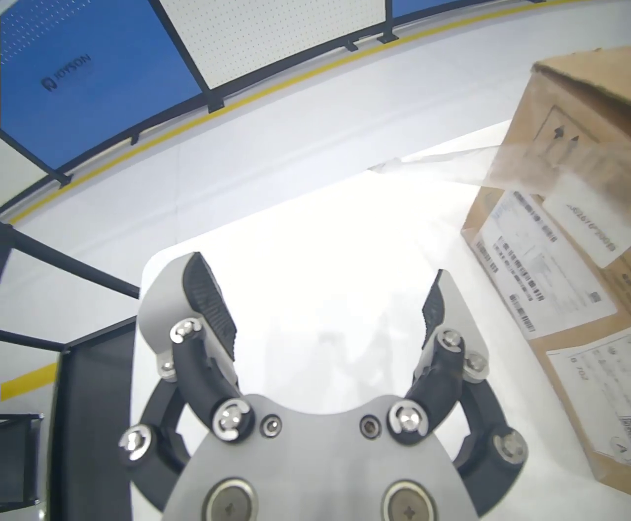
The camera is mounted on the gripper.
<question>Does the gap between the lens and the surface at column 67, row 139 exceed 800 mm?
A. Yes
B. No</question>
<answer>A</answer>
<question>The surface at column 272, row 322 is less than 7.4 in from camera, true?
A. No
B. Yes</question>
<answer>A</answer>
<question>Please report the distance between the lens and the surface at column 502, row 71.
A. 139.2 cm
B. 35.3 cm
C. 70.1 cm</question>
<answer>A</answer>
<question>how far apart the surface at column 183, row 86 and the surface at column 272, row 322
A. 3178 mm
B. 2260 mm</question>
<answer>B</answer>
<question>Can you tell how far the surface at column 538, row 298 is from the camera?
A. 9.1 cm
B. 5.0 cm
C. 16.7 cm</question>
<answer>C</answer>
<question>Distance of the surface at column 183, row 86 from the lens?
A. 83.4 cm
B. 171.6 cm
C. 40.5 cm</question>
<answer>B</answer>
